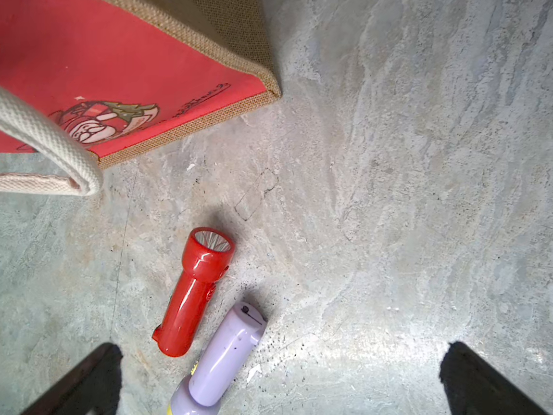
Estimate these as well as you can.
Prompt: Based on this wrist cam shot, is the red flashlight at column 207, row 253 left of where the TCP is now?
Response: yes

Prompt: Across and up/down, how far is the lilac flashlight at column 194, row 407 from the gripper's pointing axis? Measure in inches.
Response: Go 2.9 in left and 8.7 in down.

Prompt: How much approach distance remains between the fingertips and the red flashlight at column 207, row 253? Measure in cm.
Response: Approx. 16.7 cm.

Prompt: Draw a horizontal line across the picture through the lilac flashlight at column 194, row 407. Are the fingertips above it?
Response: Yes.

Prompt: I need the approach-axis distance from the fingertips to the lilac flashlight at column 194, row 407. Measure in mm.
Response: Looks like 115 mm.

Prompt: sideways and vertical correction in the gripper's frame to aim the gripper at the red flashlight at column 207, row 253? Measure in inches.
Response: It's 2.4 in left and 3.9 in down in the gripper's frame.

